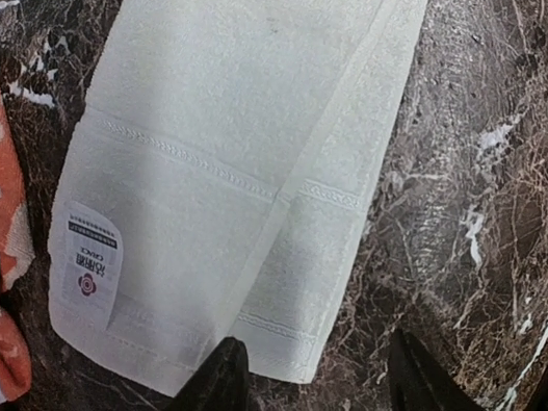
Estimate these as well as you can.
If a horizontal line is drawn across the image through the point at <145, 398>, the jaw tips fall above it.
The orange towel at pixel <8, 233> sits 16 centimetres from the gripper's fingertips.
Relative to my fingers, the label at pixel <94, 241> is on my left.
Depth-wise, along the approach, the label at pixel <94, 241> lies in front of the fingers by 4 centimetres.
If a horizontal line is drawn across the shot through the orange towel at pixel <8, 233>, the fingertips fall below it.
